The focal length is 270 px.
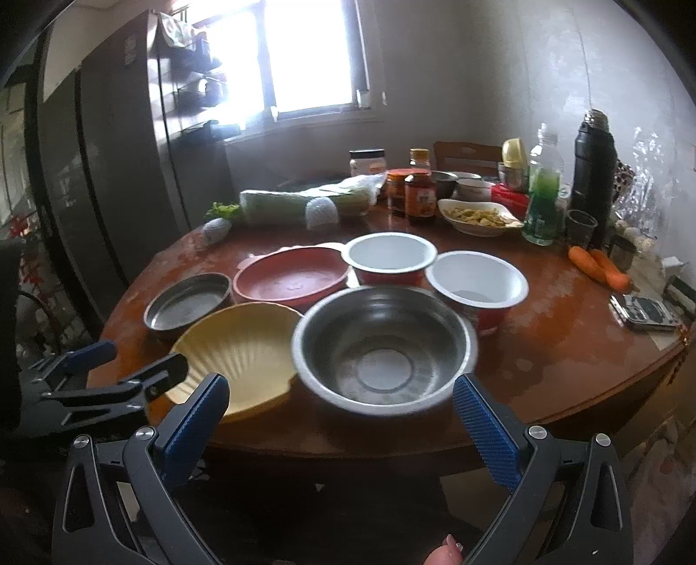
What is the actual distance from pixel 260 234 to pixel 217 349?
0.342 m

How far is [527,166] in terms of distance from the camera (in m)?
0.425

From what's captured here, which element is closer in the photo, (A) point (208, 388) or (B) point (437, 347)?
(A) point (208, 388)

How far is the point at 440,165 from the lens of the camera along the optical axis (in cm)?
118.9

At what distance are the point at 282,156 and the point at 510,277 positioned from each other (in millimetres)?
1442

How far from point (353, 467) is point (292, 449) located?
0.157 feet

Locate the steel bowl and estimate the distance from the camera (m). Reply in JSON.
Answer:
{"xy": [383, 348], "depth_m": 0.249}

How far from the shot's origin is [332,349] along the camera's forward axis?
24.1 cm

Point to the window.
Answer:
[313,57]

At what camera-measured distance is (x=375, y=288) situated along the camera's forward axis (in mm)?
259

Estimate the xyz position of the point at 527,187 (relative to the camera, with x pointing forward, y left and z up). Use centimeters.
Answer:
(44.1, -39.6, 23.6)

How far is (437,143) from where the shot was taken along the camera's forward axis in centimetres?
114.6

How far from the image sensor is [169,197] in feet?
2.687

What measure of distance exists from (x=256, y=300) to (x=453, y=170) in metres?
1.299

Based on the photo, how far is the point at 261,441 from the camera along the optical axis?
18.1cm

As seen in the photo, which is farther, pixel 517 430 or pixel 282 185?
pixel 282 185

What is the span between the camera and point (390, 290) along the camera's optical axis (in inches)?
10.19

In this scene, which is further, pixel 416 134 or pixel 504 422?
pixel 416 134

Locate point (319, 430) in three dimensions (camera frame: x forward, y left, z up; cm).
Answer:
(18.8, 1.8, -10.3)
